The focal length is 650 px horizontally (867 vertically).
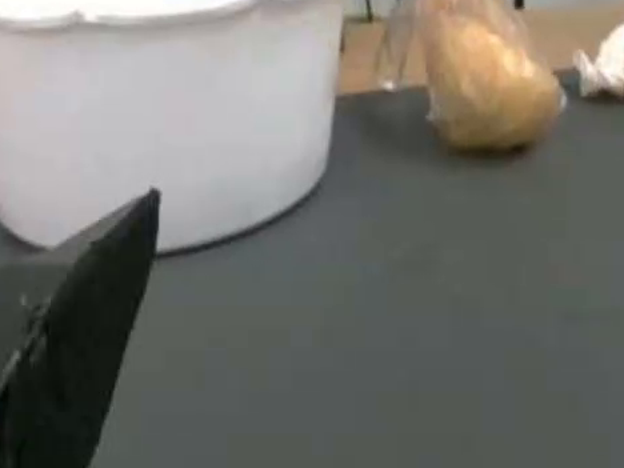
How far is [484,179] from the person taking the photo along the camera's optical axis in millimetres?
362

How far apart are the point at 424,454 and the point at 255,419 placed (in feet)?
0.189

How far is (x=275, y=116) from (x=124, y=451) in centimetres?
14.5

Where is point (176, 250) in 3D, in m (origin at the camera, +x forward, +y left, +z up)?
(0.317, 0.065, -0.006)

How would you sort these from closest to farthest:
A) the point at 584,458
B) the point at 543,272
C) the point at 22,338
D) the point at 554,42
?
the point at 22,338, the point at 584,458, the point at 543,272, the point at 554,42

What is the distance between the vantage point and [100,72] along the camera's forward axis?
0.273 m

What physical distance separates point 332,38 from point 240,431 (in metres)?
0.177

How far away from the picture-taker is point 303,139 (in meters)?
0.337

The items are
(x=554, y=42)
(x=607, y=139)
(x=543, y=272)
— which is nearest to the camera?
(x=543, y=272)

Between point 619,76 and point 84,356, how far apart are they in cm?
44.3

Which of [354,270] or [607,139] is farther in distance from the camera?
[607,139]

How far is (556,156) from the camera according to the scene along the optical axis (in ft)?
1.262

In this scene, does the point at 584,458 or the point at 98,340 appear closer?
the point at 98,340

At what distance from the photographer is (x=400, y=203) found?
0.347m

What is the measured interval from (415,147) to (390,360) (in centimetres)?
19.2

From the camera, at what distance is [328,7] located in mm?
319

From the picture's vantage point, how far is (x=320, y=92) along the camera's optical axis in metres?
0.339

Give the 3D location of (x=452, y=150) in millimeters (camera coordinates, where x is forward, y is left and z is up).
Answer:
(402, -89, 40)

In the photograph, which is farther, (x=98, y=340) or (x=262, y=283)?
(x=262, y=283)

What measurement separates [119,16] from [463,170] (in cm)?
20.4

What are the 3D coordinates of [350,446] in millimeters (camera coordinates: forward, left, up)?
(207, -13, -51)

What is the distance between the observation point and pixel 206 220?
313 mm

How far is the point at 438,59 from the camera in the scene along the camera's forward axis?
1.223ft
